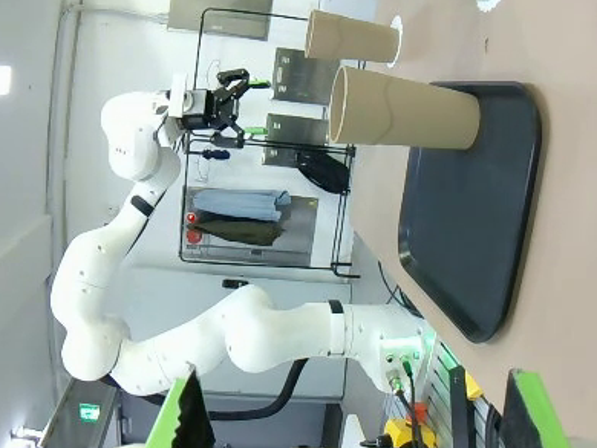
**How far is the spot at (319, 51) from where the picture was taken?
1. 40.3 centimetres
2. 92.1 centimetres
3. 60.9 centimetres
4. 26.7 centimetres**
2

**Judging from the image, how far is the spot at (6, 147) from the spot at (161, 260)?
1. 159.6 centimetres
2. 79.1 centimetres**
1

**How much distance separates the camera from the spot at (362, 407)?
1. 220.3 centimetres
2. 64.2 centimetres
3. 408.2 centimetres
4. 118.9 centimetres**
3

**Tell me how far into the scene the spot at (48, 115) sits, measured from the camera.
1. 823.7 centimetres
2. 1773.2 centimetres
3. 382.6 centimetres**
3

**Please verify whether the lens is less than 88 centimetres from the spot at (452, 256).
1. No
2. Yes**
2

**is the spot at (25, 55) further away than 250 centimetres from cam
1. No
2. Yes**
2

